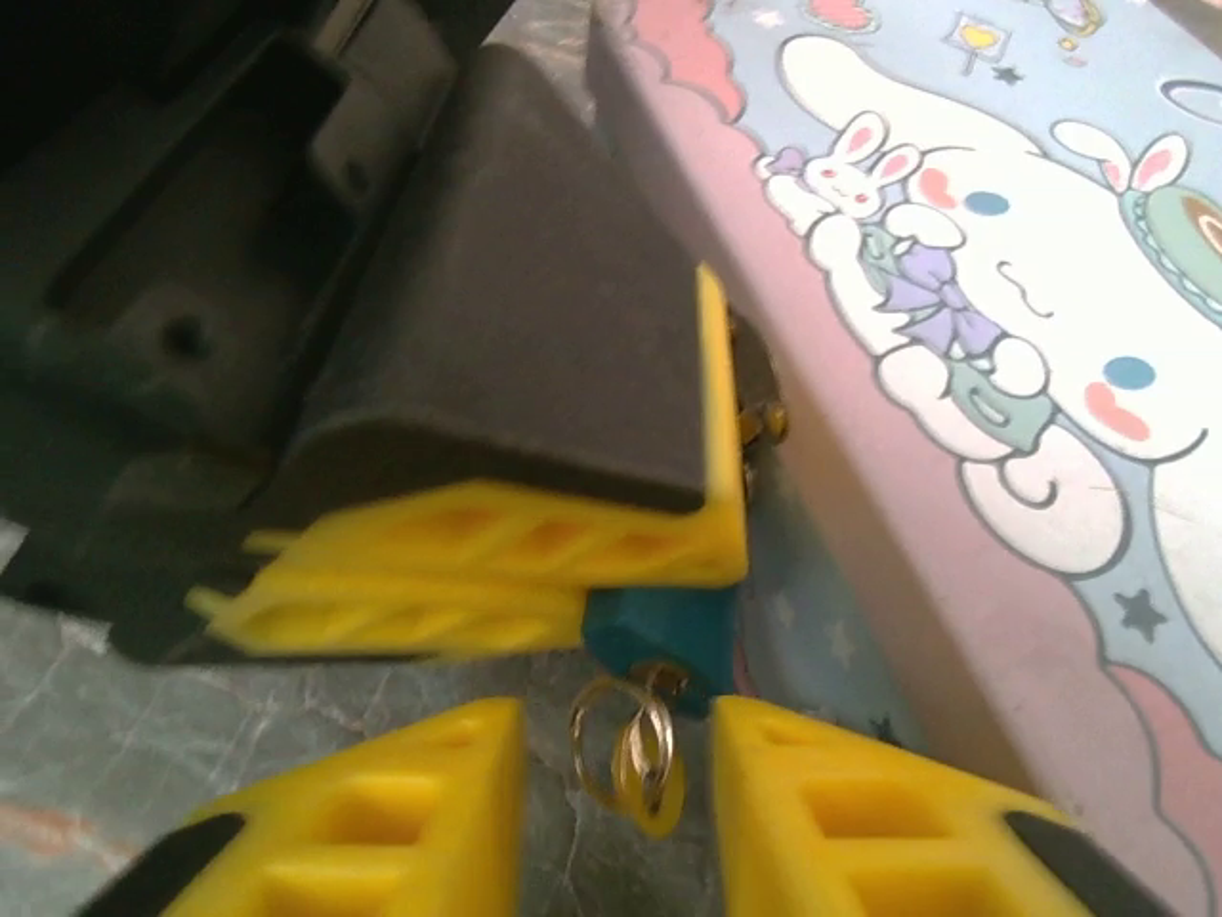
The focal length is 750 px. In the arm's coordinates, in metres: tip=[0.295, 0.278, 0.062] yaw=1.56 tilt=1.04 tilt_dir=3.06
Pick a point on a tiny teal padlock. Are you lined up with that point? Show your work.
Tiny teal padlock: pixel (659, 625)
Where the gripper would land if lowered vertically: (621, 733)
Offset right in the image ≈ 0.004 m
Offset up in the image ≈ 0.011 m
Image right, in the arm's axes = (cos(yaw), sin(yaw)) = (cos(1.56), sin(1.56)) = (0.011, 1.000)
Image up, in the arm's axes = (-sin(yaw), cos(yaw)) = (-1.000, 0.011)
Move = offset right × image right + offset up × image up = 0.004 × (0.011, 1.000) + 0.011 × (-1.000, 0.011) = (-0.011, 0.004) m
Goal = tip + move = (0.295, 0.278) + (-0.011, 0.004) = (0.284, 0.282) m
Length of the move = √((-0.011)² + 0.004²) = 0.012 m
Lined up (within 0.02 m)? 0.012 < 0.02, so yes
